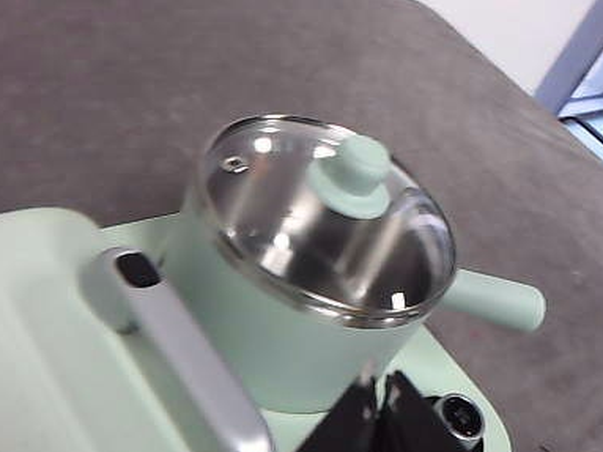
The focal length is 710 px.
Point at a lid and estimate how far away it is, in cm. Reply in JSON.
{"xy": [317, 214], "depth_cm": 38.1}
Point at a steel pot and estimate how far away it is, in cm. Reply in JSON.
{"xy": [290, 306], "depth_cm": 34.6}
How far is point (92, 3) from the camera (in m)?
0.727
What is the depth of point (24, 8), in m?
0.672
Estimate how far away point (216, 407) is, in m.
0.304
